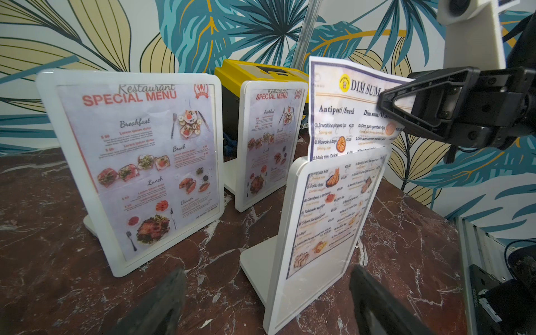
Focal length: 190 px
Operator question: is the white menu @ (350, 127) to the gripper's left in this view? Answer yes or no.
No.
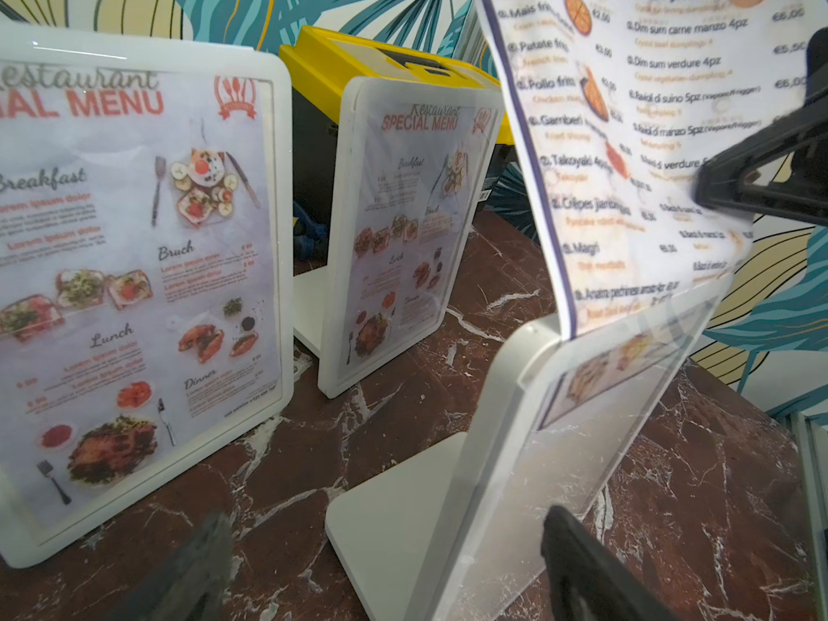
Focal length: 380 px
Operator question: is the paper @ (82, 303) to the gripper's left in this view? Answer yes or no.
Yes.
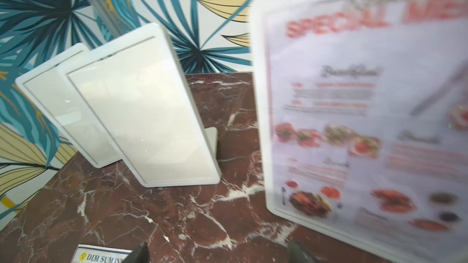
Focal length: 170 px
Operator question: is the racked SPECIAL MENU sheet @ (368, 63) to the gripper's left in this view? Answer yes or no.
No.
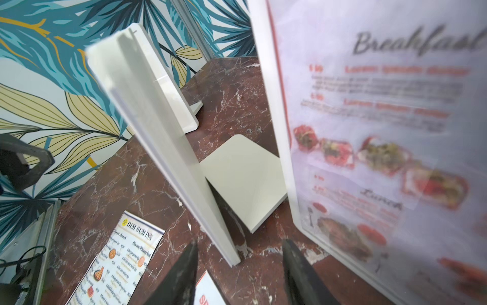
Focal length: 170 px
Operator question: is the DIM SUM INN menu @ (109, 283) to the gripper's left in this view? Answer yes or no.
Yes.
